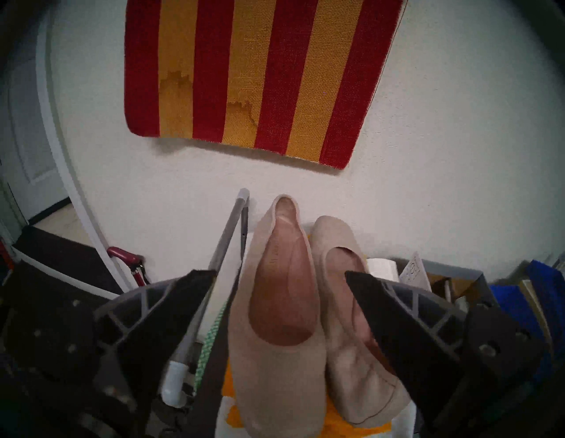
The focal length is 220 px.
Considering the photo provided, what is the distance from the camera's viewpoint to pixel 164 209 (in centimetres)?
44.5

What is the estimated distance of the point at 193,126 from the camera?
12.08 inches

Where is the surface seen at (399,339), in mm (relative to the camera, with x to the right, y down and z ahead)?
(44, 45, 72)

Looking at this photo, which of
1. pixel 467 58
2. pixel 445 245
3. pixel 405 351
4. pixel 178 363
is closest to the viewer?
pixel 405 351

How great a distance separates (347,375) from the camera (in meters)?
0.155

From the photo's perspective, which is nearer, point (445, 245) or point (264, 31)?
point (264, 31)

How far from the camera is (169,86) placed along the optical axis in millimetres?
271

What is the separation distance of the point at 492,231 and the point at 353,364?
1.516ft

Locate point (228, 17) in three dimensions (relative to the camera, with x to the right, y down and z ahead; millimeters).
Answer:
(-64, -246, 223)

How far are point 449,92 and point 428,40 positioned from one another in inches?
3.07

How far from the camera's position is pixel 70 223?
34.54 inches

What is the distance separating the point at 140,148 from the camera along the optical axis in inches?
14.18

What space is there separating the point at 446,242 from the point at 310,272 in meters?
0.373

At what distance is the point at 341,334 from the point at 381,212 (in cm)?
27.3

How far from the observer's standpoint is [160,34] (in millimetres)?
228

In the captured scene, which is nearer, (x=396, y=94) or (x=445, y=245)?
(x=396, y=94)

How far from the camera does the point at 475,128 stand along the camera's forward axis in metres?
0.271

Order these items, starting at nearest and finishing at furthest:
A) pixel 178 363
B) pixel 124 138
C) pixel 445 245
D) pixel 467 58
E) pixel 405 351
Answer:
pixel 405 351 < pixel 178 363 < pixel 467 58 < pixel 124 138 < pixel 445 245

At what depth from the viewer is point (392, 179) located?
34.6 cm

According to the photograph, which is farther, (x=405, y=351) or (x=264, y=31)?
(x=264, y=31)

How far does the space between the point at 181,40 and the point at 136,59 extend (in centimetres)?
6.6

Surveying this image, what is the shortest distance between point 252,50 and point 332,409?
399mm

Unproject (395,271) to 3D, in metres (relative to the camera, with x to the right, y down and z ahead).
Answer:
(0.212, 0.099, 0.379)
